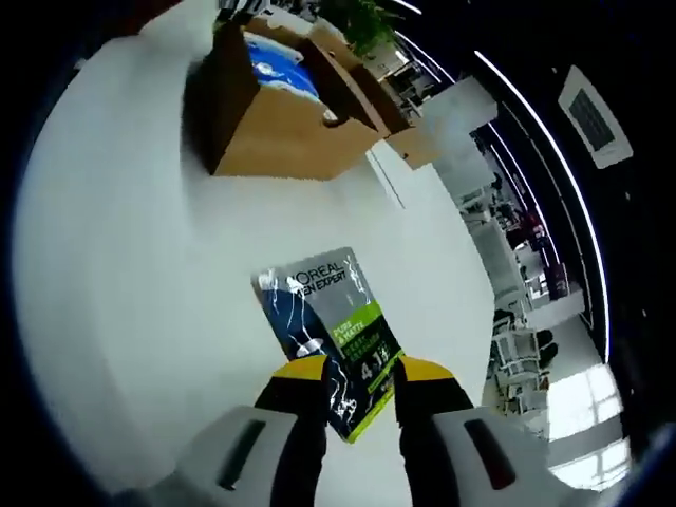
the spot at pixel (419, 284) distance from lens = 13.1in.
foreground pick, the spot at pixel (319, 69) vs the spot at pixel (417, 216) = The spot at pixel (319, 69).
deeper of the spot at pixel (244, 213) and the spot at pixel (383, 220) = The spot at pixel (383, 220).
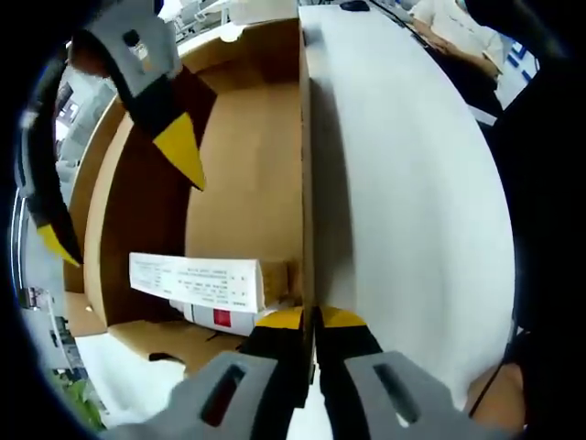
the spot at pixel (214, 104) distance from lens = 8.1in.
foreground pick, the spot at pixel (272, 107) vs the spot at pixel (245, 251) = The spot at pixel (245, 251).
